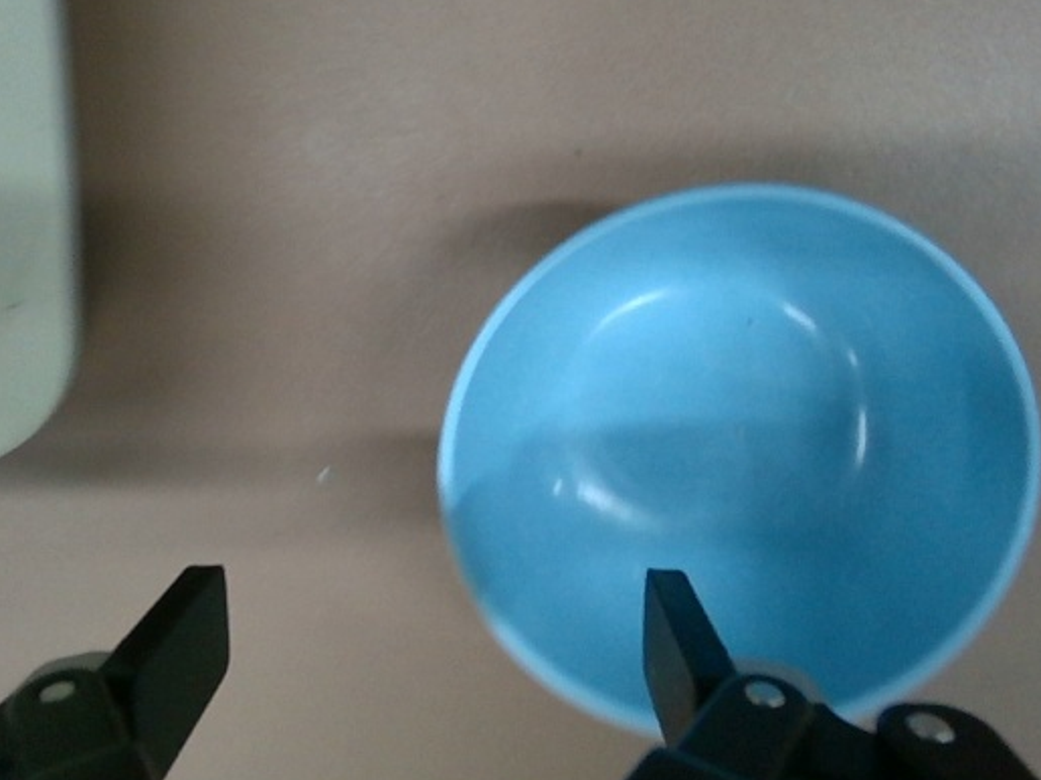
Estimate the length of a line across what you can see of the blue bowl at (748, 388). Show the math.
Actual size ≈ 13.9 cm
Edge pixels: (438, 479), (1037, 432)
Size in the image = √((1037 − 438)² + (479 − 432)²) = 601 px
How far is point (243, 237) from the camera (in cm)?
22.5
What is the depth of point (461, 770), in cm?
25.2
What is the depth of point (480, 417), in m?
0.195
